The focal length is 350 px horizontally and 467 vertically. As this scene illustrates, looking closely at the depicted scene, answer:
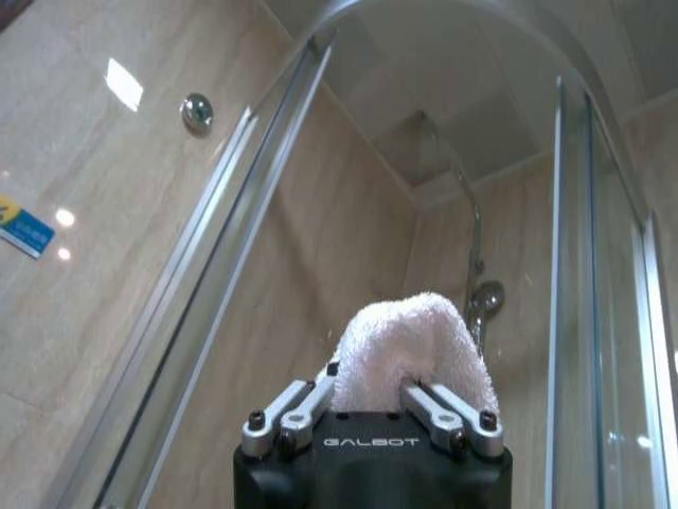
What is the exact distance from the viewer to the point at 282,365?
3.711 ft

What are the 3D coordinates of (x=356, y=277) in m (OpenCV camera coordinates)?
(0.058, 0.052, 1.388)

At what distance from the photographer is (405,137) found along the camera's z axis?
112.1 centimetres

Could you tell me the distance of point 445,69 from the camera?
1.175 m

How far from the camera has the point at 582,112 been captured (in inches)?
29.03

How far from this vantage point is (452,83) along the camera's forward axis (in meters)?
1.197

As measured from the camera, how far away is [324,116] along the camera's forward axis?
1.418 meters

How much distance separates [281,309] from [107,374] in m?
0.501

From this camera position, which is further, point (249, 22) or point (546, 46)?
point (249, 22)

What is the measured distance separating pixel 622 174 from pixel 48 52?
4.664 feet

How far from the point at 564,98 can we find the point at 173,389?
34.07 inches

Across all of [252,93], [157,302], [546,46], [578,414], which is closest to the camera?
[578,414]

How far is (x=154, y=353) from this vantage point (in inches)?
34.73

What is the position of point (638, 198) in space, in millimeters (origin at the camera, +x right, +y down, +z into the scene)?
(743, -114, 864)

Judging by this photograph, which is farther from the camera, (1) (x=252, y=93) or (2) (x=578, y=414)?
(1) (x=252, y=93)

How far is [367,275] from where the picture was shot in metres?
1.425

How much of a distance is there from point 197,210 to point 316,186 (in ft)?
1.546

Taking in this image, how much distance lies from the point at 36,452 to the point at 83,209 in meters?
0.420

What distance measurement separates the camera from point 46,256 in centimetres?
80.2

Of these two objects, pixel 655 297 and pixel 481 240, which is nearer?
pixel 655 297

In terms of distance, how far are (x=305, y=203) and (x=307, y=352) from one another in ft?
1.343

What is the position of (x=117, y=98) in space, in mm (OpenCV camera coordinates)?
(-615, -331, 944)

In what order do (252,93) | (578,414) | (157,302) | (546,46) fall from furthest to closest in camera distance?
(252,93) → (157,302) → (546,46) → (578,414)
